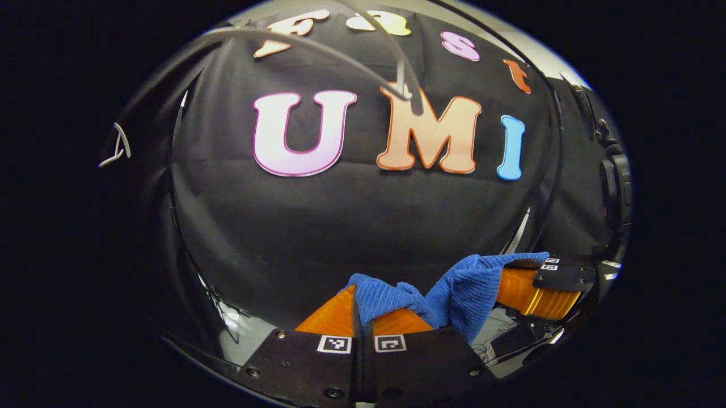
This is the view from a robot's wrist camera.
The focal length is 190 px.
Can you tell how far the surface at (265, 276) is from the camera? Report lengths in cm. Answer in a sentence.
That's 54.4 cm.
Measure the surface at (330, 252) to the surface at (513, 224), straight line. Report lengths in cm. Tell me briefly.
Roughly 72.0 cm in a straight line.
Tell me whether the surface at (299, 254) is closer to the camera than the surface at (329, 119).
No.
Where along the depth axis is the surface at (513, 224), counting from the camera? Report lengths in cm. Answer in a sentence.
Its depth is about 55.1 cm.
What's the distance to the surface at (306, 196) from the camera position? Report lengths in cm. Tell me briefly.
Looks like 47.5 cm.
